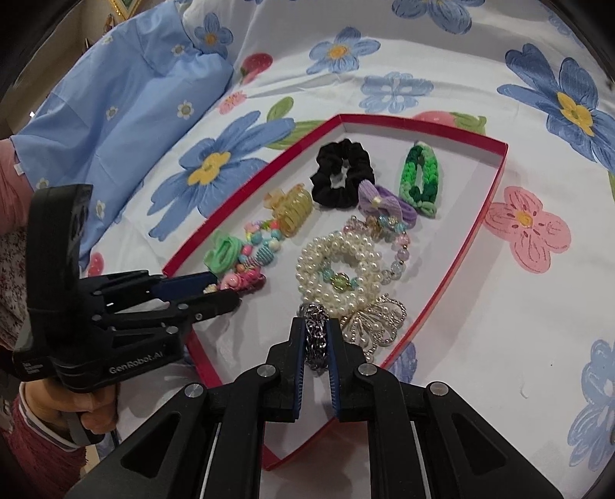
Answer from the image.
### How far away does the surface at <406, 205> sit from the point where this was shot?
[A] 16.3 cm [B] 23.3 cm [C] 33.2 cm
[A] 16.3 cm

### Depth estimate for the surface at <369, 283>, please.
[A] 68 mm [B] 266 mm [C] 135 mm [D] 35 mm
[C] 135 mm

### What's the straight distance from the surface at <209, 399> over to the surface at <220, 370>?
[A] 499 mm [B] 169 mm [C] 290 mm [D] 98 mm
[D] 98 mm

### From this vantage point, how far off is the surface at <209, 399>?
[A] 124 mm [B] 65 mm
[B] 65 mm

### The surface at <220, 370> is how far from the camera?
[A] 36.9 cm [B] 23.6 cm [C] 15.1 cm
[C] 15.1 cm

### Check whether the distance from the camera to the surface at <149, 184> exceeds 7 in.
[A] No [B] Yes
[B] Yes

